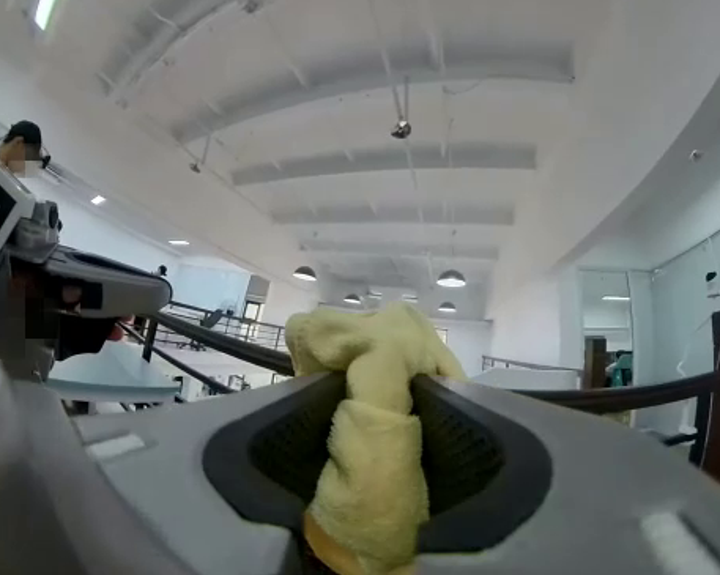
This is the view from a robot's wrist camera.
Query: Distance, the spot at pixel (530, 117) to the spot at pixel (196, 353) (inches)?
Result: About 265.8 inches apart.
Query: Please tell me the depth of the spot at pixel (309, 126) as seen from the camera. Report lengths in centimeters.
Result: Looks like 283.0 centimeters.
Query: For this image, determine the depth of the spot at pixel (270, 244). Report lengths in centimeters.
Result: The spot at pixel (270, 244) sits about 540.4 centimeters away.
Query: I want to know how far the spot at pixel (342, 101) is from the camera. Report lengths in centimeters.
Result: Approximately 218.5 centimeters.
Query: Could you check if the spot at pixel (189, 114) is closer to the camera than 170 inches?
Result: Yes
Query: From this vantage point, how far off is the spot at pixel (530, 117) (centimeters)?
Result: Roughly 193.6 centimeters from the viewpoint.
